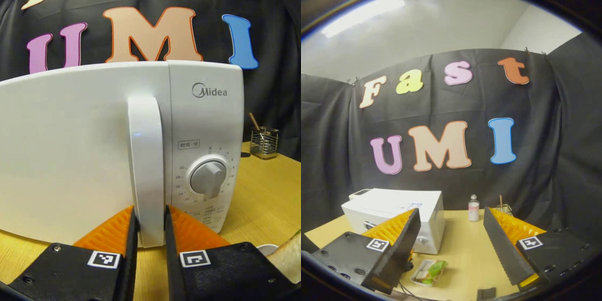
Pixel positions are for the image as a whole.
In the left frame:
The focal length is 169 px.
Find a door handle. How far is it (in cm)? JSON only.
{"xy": [145, 163], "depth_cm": 10.5}
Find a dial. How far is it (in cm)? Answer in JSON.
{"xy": [208, 177], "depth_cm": 14.0}
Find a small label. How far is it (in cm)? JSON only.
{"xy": [186, 145], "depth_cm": 13.7}
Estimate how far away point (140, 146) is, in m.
0.102
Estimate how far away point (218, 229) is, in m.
0.177
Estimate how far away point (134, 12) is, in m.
0.472
